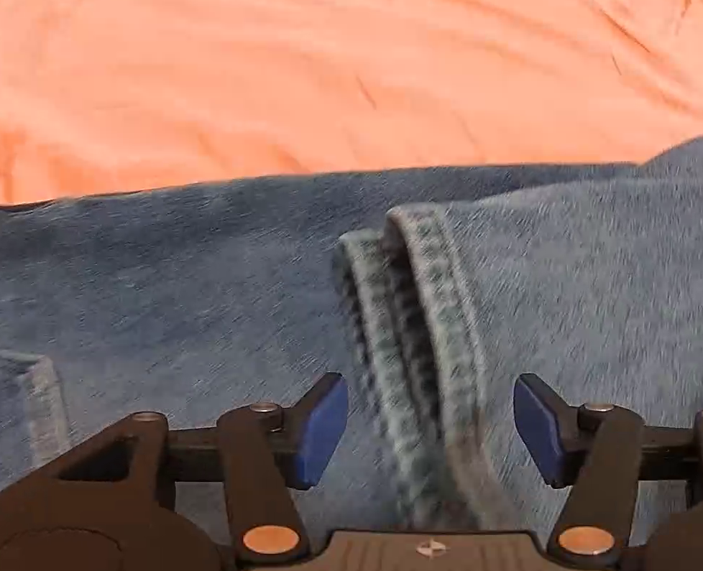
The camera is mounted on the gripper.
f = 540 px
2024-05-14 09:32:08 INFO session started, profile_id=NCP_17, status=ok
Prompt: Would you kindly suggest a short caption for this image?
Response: Gripper above folded denim

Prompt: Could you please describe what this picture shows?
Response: A two-jawed gripper with blue pads is positioned over folded blue denim, with its hems in the middle, lying on an orange cloth.

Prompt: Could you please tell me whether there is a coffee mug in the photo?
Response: No, there is no coffee mug in view.

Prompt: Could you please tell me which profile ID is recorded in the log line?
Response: The profile ID is NCP_17.

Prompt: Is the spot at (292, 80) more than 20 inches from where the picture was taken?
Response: no

